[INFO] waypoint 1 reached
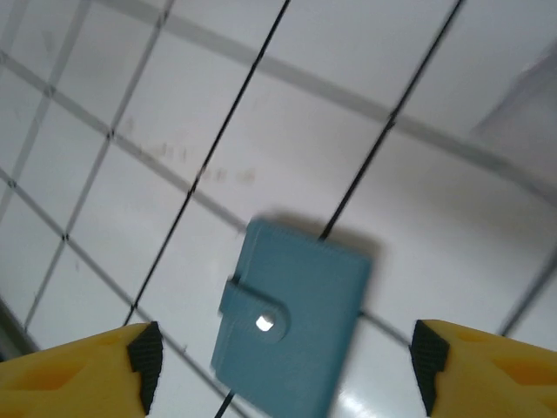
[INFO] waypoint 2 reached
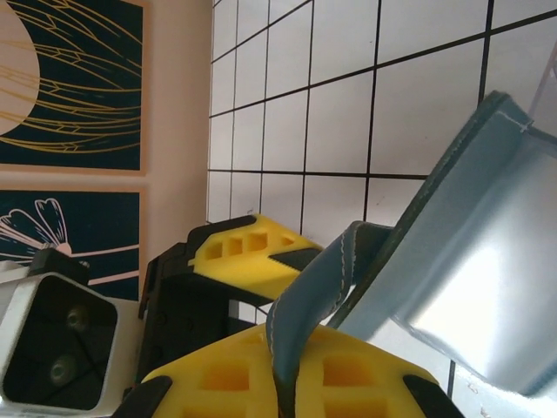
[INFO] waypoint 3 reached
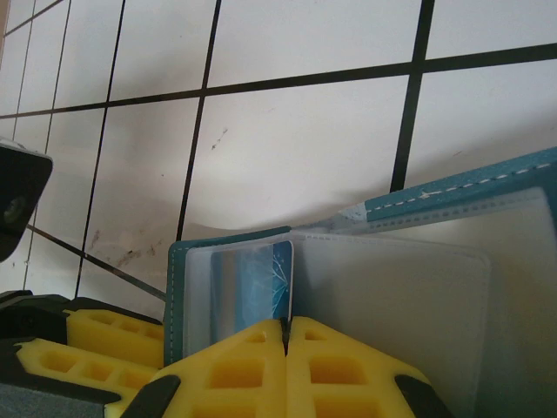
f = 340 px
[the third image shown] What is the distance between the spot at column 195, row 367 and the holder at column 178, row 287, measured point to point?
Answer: Around 74mm.
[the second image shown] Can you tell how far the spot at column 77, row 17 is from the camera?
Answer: Close to 587mm.
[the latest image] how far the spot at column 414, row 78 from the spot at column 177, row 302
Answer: Estimated: 115mm.
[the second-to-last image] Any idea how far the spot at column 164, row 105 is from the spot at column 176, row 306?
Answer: I'd say 594mm.
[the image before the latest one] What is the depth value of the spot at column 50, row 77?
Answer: I'd estimate 576mm.
